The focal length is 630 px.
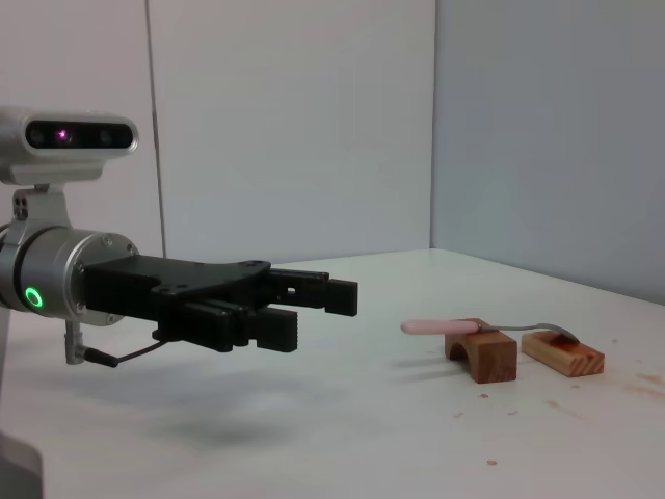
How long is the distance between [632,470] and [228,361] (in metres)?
0.293

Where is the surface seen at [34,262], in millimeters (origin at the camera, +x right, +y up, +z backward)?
(-176, -7, -367)

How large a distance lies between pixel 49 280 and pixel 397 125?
0.647m

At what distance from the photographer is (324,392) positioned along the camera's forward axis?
1.421ft

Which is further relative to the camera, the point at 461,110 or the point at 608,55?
the point at 461,110

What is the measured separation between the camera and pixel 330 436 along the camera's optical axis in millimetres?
370

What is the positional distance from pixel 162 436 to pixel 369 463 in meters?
0.125

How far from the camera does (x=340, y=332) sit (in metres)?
0.571

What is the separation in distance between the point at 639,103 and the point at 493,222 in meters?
0.259

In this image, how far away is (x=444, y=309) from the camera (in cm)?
64.5

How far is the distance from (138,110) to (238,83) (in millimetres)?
131

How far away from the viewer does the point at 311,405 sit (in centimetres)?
41.2

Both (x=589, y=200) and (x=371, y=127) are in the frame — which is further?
(x=371, y=127)

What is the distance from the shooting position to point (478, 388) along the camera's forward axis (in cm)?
43.8

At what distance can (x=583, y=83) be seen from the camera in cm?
71.0

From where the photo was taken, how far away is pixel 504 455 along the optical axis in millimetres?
346

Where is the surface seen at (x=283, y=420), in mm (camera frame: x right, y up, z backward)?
(-35, -105, -391)

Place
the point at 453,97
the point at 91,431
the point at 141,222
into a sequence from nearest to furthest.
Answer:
the point at 91,431 → the point at 141,222 → the point at 453,97

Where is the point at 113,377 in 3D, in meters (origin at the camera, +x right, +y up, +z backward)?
(-0.166, -0.093, -0.466)

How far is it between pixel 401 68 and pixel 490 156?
0.186 m

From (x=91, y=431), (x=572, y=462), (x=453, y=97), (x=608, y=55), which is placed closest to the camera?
(x=572, y=462)

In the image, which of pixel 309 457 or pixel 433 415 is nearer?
pixel 309 457

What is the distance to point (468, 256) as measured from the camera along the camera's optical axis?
923mm
